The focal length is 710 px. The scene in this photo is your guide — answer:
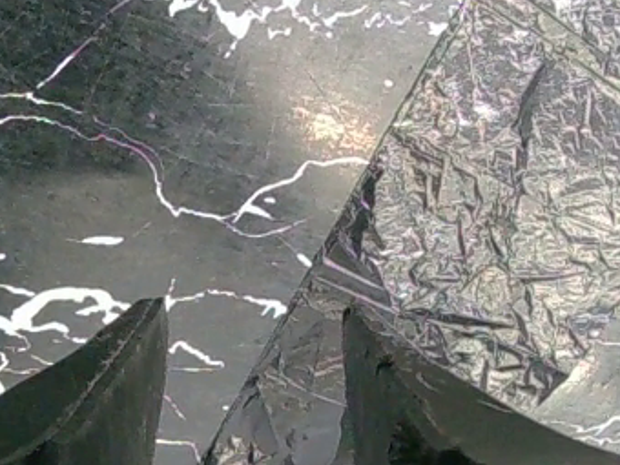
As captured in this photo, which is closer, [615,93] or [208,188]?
[208,188]

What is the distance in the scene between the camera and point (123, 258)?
19.3 centimetres

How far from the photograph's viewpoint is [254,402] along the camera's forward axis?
0.237 metres

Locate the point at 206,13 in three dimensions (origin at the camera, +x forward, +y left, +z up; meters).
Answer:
(0.164, 0.024, 0.051)

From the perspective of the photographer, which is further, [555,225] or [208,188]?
[555,225]

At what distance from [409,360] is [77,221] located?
0.108 meters

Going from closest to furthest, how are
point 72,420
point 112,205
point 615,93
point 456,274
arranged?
1. point 72,420
2. point 112,205
3. point 615,93
4. point 456,274

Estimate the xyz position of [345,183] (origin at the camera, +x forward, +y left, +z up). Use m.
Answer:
(0.200, -0.010, 0.014)

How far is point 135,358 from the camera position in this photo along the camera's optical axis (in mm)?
114

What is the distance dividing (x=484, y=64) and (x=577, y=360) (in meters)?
0.134

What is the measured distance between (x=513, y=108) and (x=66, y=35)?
0.121 meters

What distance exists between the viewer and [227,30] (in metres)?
0.167

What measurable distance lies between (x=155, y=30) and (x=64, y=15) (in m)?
0.021

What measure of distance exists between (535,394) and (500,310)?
0.051 metres

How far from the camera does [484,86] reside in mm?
196

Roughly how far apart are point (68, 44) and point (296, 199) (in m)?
0.073

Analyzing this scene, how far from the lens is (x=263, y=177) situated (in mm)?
192

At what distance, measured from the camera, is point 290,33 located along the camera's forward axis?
17.2 cm

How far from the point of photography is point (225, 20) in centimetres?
16.6

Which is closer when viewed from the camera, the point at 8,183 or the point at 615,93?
the point at 8,183

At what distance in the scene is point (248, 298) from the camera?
213mm

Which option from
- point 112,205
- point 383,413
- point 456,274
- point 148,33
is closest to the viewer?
point 383,413

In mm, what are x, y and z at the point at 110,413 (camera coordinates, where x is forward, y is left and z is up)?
(96, 27, -25)
